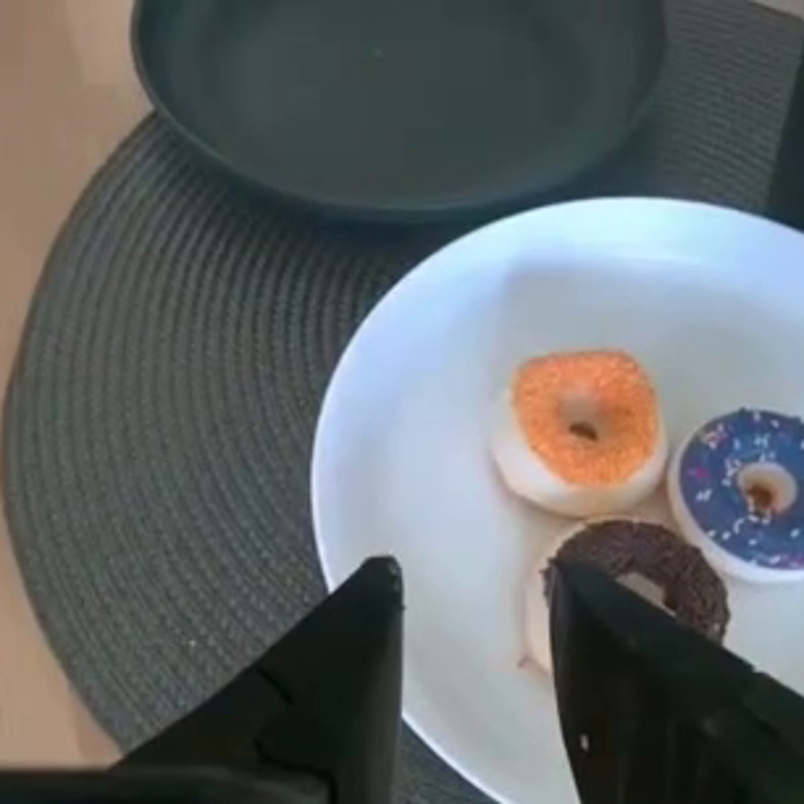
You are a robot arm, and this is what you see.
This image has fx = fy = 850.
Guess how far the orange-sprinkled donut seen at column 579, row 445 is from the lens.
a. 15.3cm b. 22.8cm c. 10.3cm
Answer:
b.
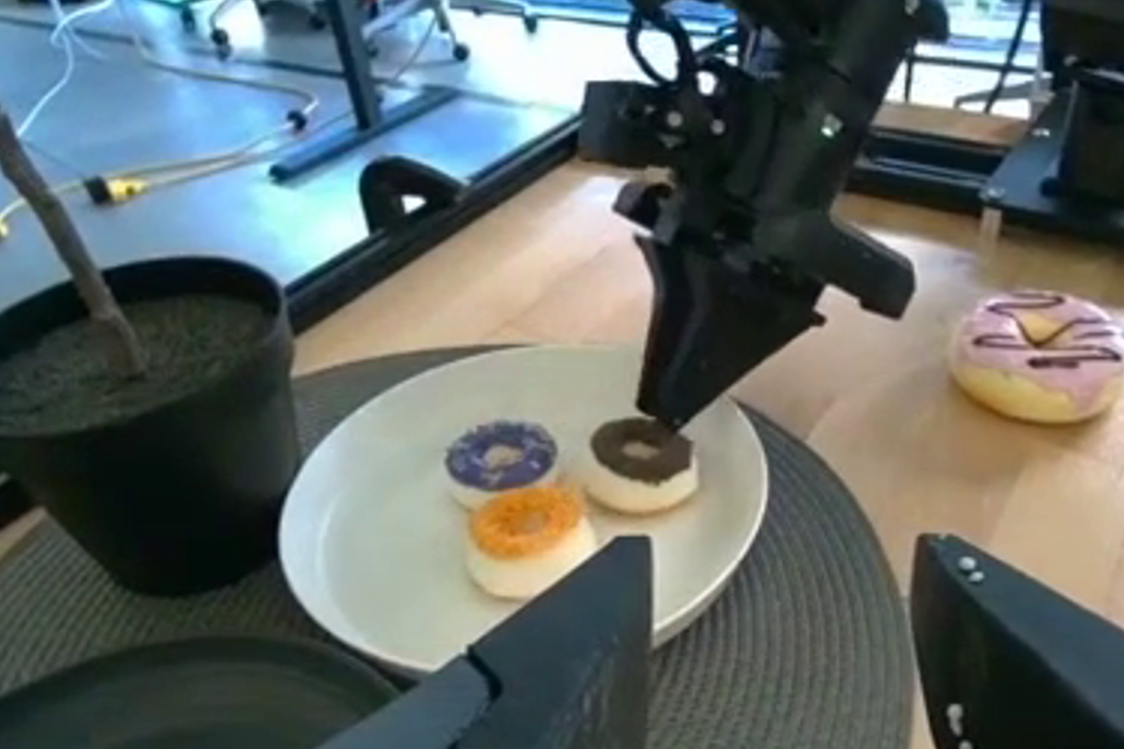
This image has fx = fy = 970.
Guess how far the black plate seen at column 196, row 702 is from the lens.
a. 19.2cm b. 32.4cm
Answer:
b.
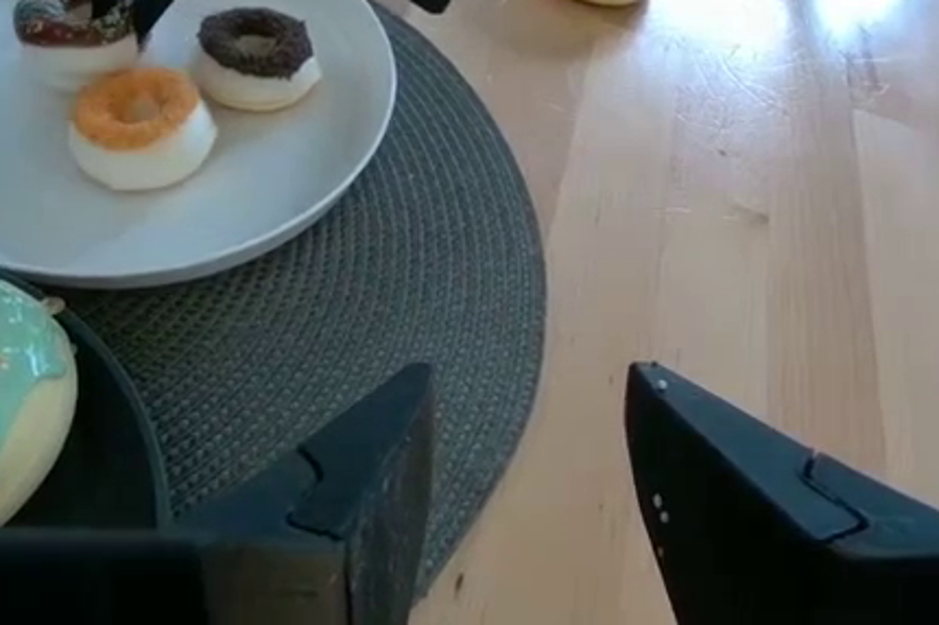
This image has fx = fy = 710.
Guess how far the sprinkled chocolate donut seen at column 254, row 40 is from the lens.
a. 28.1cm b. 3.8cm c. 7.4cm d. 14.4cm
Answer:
a.
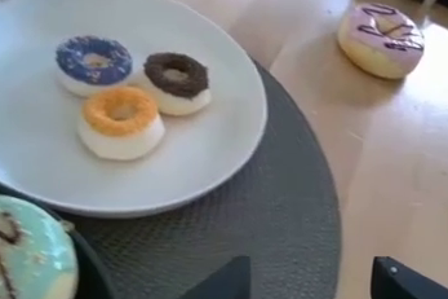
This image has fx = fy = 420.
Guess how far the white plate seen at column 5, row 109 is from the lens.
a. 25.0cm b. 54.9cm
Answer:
a.
